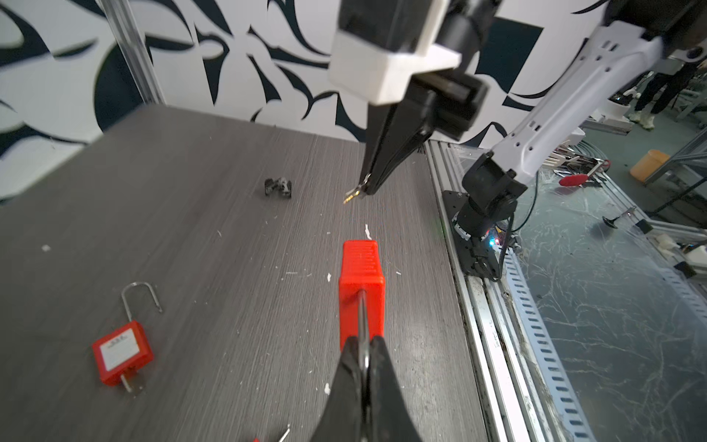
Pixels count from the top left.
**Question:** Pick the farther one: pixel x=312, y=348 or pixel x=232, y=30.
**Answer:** pixel x=232, y=30

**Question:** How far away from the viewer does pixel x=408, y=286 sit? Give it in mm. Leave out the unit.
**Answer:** 400

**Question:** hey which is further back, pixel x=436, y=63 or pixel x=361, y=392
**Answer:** pixel x=436, y=63

